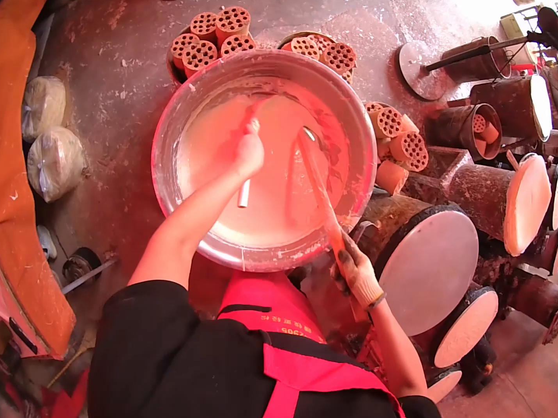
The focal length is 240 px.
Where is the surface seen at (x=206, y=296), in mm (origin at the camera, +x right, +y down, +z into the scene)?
(-430, 504, 1290)

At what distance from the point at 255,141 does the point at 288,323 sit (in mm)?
381

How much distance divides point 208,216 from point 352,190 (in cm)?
39.1

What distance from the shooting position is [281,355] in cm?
22.3

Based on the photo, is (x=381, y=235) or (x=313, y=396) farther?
(x=381, y=235)

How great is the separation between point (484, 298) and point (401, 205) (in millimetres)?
544

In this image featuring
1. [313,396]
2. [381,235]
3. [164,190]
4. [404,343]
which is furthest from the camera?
[381,235]

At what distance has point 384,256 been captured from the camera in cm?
49.4

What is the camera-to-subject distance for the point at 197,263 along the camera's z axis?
1.208 m

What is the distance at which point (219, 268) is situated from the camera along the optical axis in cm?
125.2

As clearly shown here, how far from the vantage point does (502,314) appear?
4.354ft

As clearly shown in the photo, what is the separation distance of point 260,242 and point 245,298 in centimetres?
20.3

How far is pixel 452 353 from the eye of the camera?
0.646 meters

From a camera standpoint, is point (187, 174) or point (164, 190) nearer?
point (164, 190)

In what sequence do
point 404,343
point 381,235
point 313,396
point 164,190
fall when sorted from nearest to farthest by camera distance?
point 313,396 < point 404,343 < point 164,190 < point 381,235

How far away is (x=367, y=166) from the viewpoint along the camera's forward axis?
554 millimetres

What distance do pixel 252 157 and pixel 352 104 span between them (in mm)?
273

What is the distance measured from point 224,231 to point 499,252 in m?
2.049

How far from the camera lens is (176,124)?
493mm

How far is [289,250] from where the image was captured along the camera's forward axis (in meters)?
0.618

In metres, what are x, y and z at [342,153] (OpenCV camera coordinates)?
(0.176, -0.156, 0.640)

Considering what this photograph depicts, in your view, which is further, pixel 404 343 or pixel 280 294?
pixel 280 294

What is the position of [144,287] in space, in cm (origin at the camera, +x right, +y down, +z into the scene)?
(-12.5, 7.0, 18.7)
